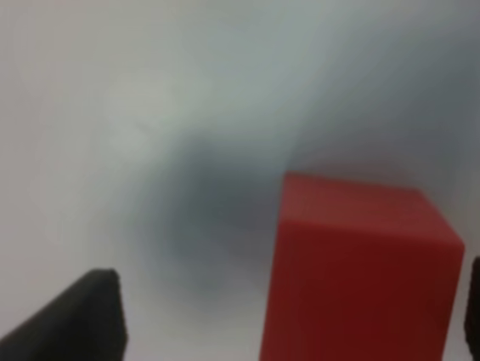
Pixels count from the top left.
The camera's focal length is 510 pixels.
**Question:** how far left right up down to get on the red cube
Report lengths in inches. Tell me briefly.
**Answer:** The move is 0.6 inches to the right and 0.5 inches up.

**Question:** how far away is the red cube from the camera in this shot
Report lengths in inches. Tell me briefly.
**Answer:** It's roughly 4.3 inches from the lens.

